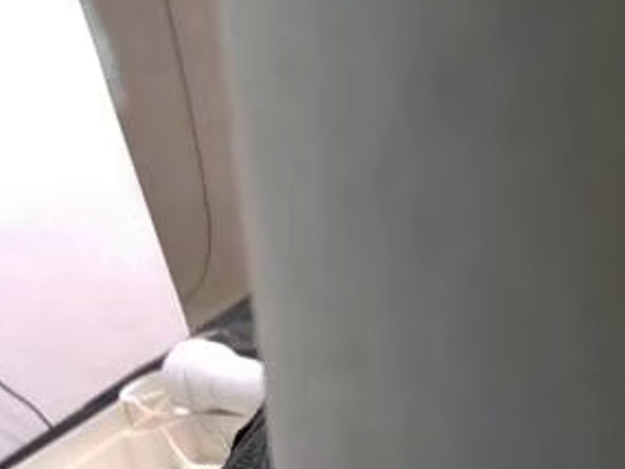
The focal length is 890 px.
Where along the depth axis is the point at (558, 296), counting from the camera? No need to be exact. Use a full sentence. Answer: The distance between the lens and the point at (558, 296) is 2 inches.
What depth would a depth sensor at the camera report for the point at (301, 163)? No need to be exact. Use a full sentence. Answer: The estimated depth of the point at (301, 163) from the camera is 2 inches.
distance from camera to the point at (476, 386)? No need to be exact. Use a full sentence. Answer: The point at (476, 386) sits 2 inches from the camera.
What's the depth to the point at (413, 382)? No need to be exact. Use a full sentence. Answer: From the look of it, the point at (413, 382) is 2 inches from the camera.
